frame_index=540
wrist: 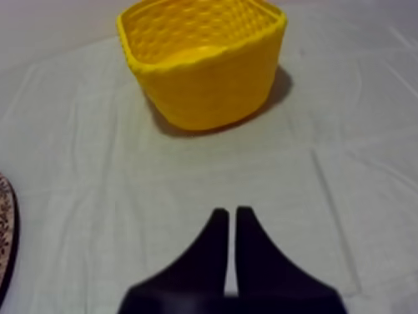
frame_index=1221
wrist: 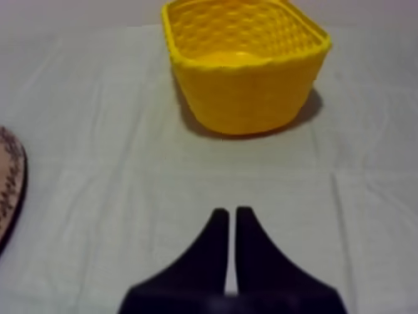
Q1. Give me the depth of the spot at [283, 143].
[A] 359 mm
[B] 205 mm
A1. A

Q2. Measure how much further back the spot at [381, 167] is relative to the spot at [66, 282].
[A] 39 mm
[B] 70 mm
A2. B

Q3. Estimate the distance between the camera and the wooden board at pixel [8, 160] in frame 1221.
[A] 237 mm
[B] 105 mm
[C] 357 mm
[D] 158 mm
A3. C

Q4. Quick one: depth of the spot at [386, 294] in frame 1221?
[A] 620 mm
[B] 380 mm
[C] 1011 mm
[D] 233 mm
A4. D

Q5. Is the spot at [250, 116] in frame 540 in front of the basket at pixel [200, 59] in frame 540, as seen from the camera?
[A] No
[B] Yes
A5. A

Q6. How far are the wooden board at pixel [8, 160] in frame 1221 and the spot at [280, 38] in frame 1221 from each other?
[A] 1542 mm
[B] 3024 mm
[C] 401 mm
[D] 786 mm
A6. C

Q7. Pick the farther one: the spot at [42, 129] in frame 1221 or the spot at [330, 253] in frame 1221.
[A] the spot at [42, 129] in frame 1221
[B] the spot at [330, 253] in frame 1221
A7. A

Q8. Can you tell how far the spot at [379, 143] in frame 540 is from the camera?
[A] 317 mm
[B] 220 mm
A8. A

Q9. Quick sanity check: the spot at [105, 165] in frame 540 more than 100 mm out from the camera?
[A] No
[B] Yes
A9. B

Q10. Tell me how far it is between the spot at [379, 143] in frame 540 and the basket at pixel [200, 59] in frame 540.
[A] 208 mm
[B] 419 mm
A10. A

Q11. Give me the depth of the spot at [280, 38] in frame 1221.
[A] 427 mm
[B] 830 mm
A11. A

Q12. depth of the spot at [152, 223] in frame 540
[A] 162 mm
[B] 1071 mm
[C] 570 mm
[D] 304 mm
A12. D

